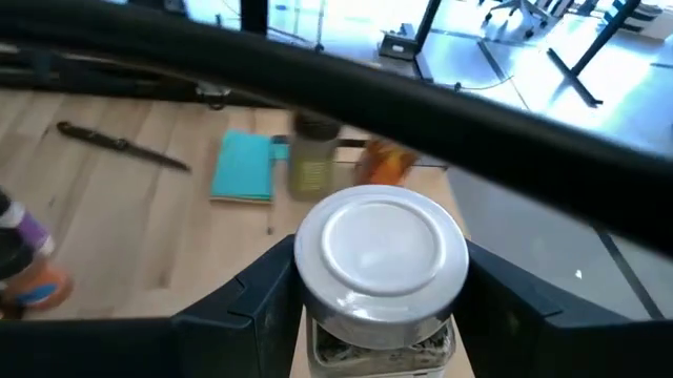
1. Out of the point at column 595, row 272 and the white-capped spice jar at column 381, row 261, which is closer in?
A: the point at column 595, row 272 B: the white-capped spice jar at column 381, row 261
B
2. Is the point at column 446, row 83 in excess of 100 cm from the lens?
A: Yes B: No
A
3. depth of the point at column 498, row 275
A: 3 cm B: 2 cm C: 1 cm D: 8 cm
D
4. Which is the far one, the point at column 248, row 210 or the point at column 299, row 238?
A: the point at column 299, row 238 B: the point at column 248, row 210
B
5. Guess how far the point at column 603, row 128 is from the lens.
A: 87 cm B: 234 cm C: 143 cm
B
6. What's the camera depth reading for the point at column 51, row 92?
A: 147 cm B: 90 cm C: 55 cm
C
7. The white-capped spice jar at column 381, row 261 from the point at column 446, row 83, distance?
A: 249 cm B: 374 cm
A
